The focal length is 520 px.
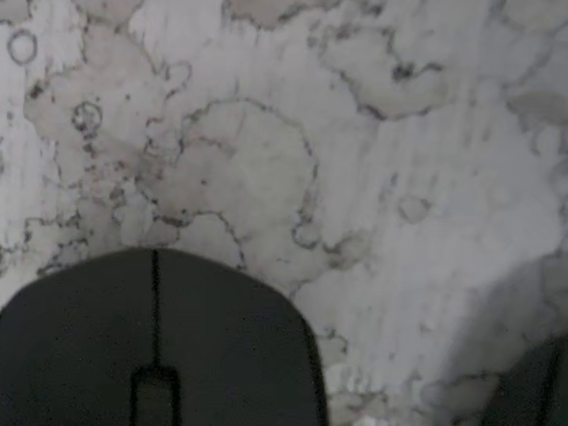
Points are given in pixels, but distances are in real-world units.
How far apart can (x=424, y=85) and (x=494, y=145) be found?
0.049 feet

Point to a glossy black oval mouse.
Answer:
(148,353)

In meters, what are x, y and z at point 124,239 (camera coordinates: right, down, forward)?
(-0.029, 0.004, 0.090)

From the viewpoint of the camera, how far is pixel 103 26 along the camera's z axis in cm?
8.5

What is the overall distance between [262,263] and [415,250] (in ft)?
0.085

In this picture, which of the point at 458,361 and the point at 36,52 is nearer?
the point at 36,52

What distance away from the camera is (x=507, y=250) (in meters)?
0.103

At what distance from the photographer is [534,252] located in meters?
0.103

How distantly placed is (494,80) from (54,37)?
0.072m

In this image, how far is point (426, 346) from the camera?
10.3 cm

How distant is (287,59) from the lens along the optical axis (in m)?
0.092

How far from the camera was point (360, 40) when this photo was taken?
0.306 ft

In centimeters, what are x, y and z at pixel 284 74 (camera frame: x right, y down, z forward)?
(-0.1, -2.1, 9.2)

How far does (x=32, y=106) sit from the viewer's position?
0.277 feet

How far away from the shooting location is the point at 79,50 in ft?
0.278

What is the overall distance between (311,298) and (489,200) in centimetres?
3.3
